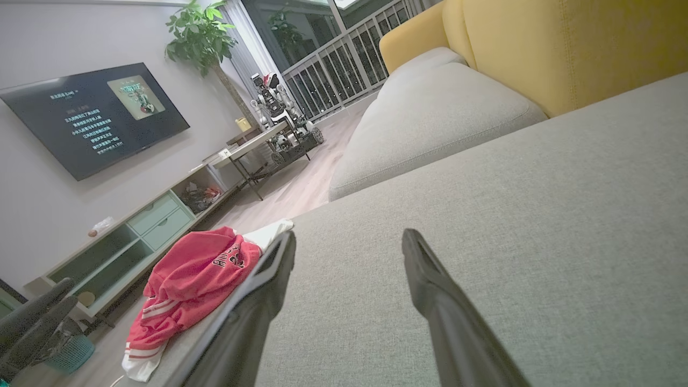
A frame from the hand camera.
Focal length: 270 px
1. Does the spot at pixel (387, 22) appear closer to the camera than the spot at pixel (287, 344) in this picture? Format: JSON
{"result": false}
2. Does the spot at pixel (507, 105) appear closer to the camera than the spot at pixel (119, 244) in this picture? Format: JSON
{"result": true}
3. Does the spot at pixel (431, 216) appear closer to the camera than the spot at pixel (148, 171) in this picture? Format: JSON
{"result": true}
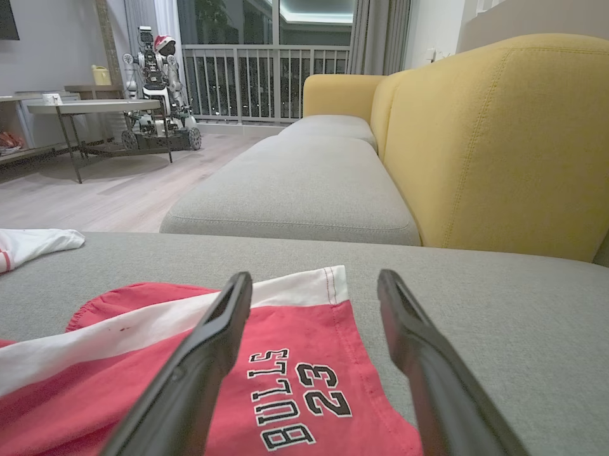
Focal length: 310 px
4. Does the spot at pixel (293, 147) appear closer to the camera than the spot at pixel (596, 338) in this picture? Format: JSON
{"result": false}
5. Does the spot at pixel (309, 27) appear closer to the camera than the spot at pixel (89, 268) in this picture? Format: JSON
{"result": false}
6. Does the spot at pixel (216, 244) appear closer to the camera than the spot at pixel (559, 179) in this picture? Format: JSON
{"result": true}
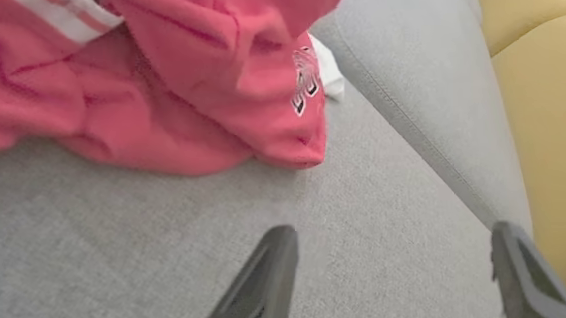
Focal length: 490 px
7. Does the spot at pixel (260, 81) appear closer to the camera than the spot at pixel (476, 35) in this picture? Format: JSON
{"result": true}
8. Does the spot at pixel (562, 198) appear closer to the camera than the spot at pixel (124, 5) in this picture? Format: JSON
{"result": false}
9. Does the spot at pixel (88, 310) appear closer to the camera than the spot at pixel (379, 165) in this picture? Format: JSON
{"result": true}
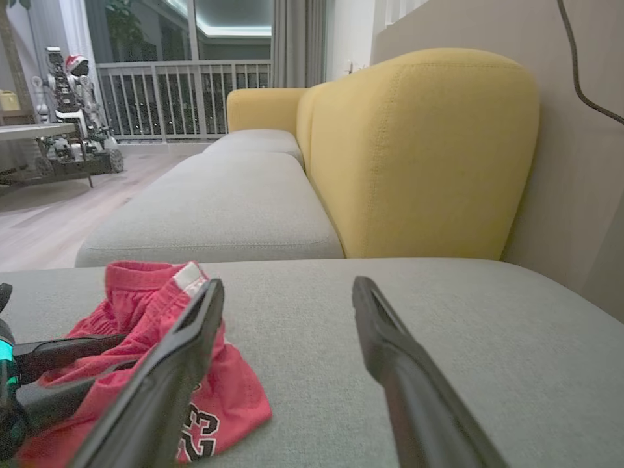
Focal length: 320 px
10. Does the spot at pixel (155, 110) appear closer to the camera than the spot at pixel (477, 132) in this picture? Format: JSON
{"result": false}
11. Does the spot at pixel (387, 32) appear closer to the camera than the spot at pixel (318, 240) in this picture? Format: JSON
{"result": false}
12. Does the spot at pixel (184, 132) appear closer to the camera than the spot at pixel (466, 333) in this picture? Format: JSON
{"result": false}
